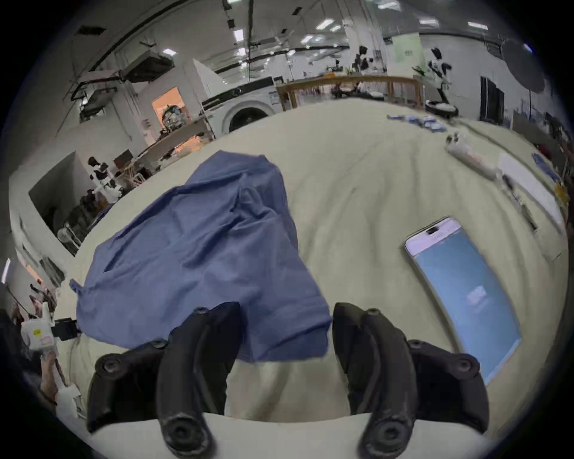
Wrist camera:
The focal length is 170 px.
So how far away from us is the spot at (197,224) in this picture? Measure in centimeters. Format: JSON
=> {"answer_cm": 21.5}
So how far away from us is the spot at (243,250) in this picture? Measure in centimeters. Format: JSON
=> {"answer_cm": 16.0}
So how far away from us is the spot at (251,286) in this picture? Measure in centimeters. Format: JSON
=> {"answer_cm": 13.5}
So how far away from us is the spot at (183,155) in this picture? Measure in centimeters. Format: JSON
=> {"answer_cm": 155.1}
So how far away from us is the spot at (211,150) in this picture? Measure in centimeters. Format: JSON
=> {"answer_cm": 59.0}
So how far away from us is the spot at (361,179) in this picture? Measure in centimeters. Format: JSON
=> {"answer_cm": 20.1}
